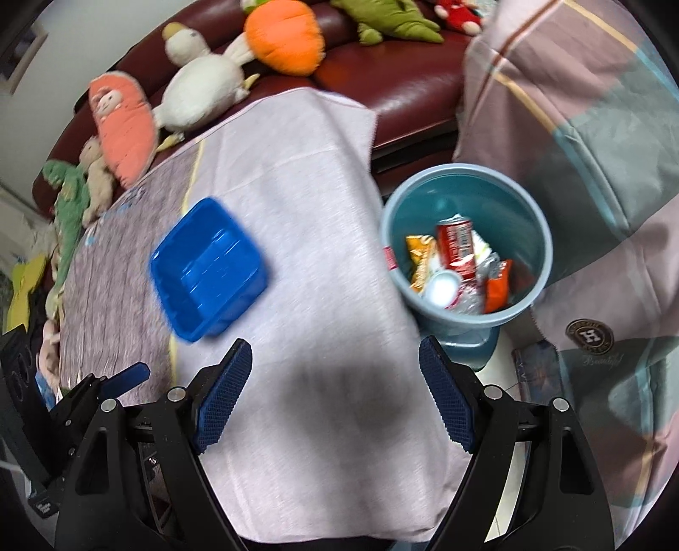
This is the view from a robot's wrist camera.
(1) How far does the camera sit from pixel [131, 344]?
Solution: ~0.311 m.
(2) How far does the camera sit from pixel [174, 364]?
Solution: ~0.270 m.
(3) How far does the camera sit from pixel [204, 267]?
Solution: ~0.306 m.
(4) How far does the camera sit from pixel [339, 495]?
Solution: ~0.171 m.
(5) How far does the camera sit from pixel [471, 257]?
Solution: ~0.355 m.
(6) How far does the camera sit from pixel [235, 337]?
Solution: ~0.259 m.
